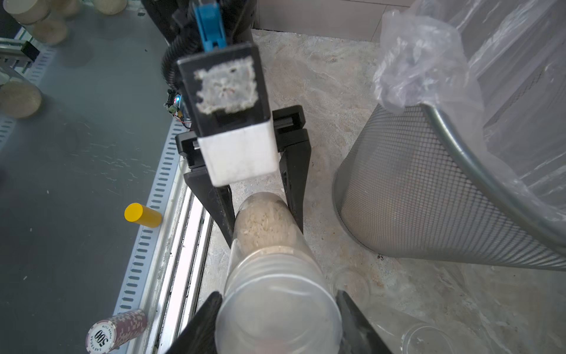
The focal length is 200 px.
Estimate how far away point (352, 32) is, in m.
0.58
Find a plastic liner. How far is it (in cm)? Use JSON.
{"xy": [422, 58], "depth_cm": 13.4}
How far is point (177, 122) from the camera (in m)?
0.46
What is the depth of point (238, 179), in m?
0.09
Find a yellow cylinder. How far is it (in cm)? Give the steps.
Position in the image: (142, 214)
Edge pixels: (125, 210), (161, 220)
Size in the image = √((161 − 125)² + (220 − 210)²) = 37 px
Real size ≈ 6.3 cm
Distance from the camera = focal length × real size / size in the image = 200 × 6.3 / 37 = 34.1 cm
